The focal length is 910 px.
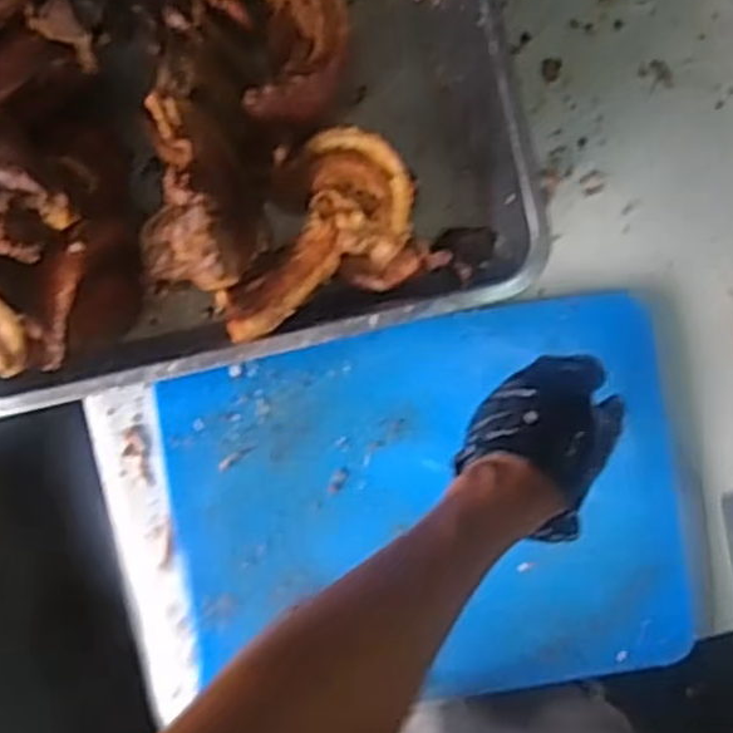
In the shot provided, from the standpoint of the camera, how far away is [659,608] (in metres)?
0.708

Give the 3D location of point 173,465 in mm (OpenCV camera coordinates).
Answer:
(-134, 71, 637)

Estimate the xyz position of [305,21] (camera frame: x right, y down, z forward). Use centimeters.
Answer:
(-4.1, -23.8, 65.5)

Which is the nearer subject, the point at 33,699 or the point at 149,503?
the point at 149,503

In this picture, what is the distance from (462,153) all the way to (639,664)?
41.8 cm

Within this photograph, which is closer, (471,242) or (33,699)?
(471,242)

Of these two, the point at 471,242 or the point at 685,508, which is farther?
the point at 685,508

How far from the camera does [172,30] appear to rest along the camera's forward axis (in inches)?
25.76

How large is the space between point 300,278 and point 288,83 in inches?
5.23

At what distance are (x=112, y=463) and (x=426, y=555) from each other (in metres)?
0.270

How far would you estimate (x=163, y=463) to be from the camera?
649mm

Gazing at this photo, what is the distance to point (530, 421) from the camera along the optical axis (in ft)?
1.941

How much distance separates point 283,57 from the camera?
645 mm

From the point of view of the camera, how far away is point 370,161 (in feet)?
2.023

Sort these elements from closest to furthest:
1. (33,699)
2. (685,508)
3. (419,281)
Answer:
(419,281)
(685,508)
(33,699)

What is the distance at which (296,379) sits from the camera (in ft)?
2.110

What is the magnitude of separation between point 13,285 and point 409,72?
0.328m

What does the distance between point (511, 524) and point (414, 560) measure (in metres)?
0.093

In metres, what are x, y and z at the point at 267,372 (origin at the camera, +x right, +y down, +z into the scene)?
(-0.069, 0.006, 0.643)

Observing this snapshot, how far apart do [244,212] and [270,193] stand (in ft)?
0.071

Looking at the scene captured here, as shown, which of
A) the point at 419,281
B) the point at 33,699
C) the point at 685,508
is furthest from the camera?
the point at 33,699

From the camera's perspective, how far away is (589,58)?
2.758 ft

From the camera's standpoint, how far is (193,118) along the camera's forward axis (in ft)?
2.059
